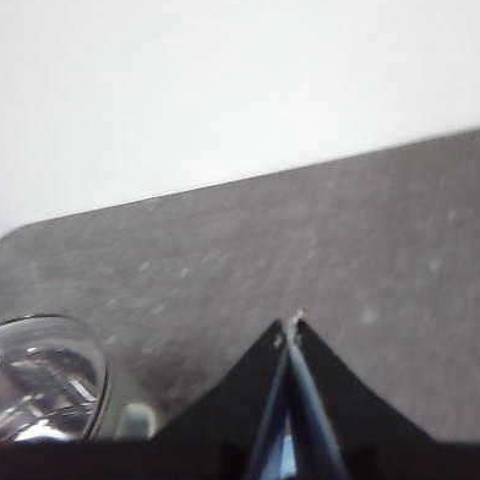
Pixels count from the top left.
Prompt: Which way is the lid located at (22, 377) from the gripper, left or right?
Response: left

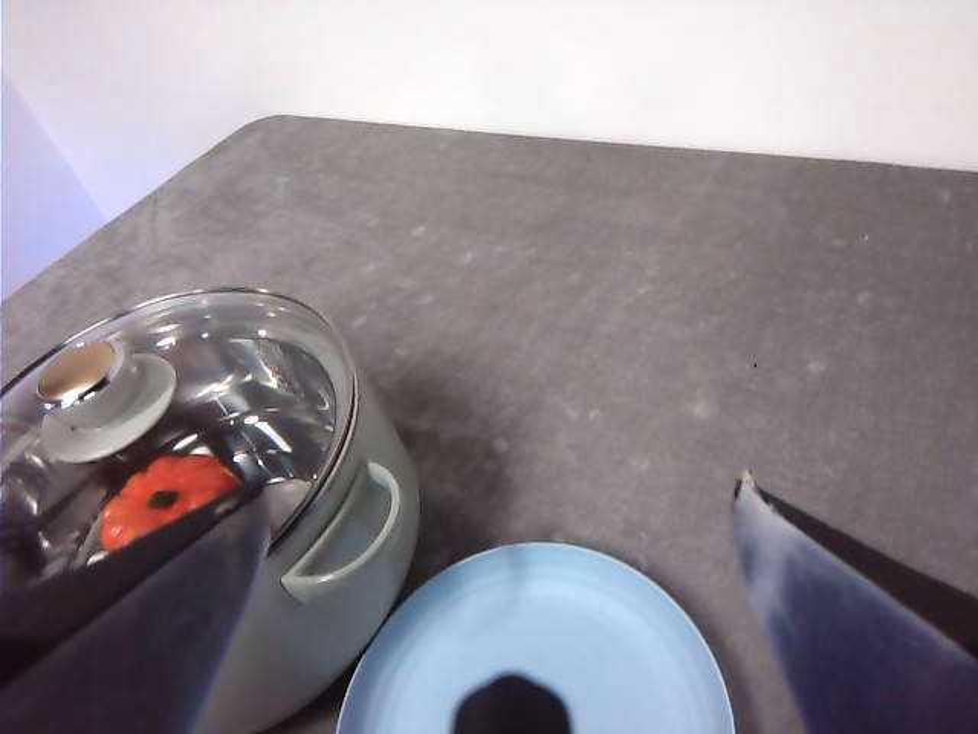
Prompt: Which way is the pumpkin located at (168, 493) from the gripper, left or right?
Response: left

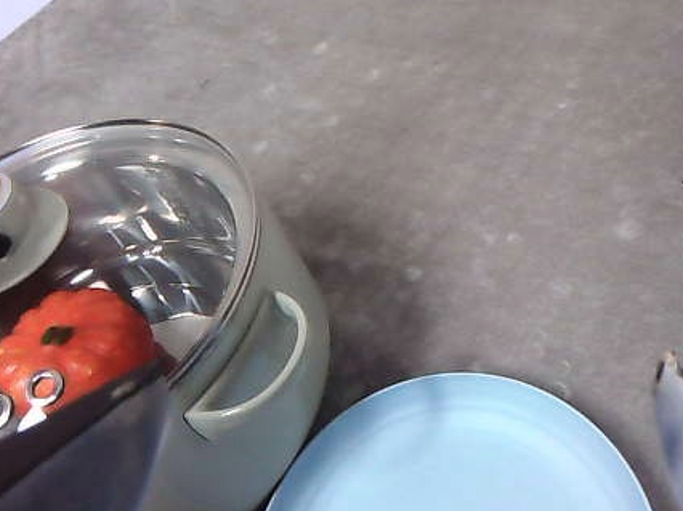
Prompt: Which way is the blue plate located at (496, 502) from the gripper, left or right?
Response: right

